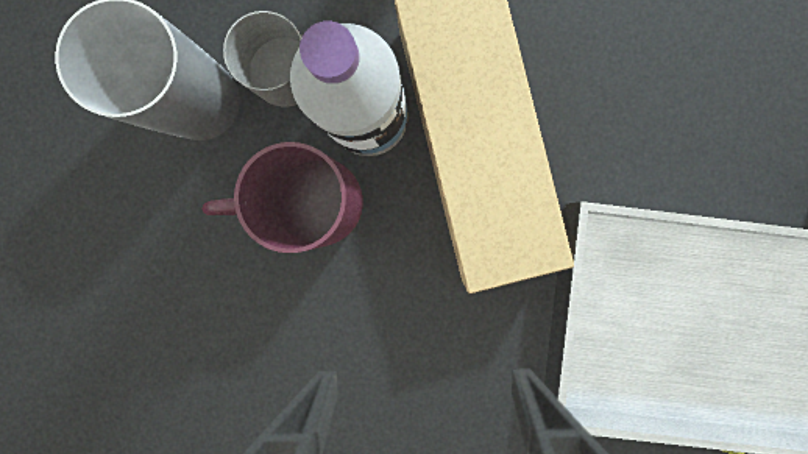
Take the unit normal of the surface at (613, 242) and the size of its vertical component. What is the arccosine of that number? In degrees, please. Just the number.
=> 0
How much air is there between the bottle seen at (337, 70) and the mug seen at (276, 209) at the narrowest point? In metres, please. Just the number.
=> 0.013
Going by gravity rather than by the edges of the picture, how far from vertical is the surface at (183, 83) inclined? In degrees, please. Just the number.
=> 1
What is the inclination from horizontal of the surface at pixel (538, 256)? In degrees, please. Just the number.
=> 0
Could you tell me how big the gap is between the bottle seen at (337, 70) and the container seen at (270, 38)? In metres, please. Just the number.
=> 0.017
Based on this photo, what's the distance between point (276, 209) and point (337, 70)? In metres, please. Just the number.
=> 0.201
